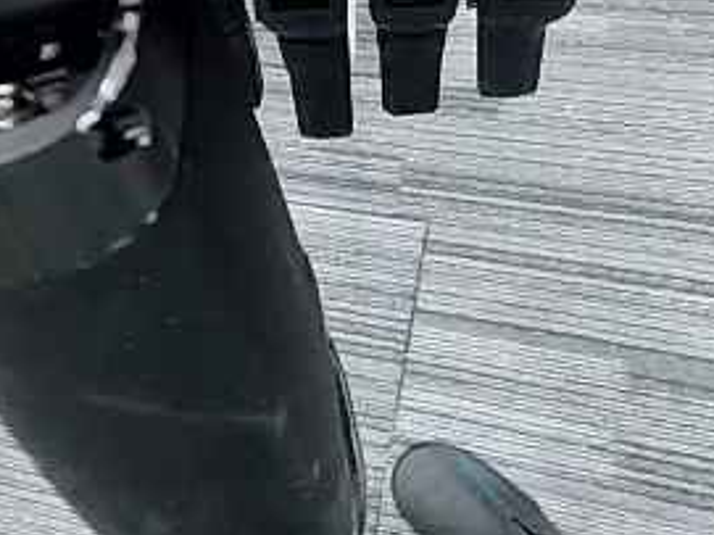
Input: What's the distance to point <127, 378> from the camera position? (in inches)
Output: 2.9 in
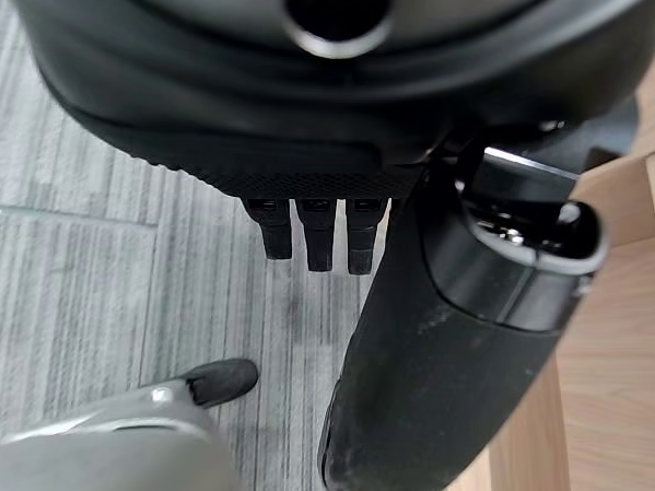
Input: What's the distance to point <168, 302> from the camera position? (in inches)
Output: 20.5 in
